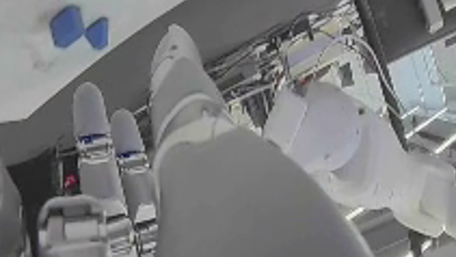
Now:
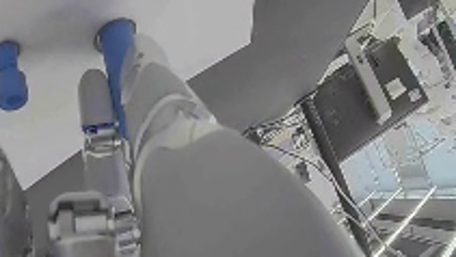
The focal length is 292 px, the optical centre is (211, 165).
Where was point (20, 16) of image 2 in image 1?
out of view
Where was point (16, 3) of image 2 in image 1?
out of view
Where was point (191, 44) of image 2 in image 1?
out of view
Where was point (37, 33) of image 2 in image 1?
out of view
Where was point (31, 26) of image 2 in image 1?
out of view
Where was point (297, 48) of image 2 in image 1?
out of view
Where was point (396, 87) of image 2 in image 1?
out of view
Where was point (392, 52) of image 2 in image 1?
out of view
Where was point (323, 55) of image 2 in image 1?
out of view
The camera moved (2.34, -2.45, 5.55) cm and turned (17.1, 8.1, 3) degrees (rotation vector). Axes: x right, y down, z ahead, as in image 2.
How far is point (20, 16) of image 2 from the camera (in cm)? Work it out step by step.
Match in image 1: out of view, so can't triangulate
Estimated depth ~ 9.5 cm
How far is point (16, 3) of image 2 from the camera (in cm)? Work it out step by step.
Match in image 1: out of view, so can't triangulate
Estimated depth ~ 8.9 cm
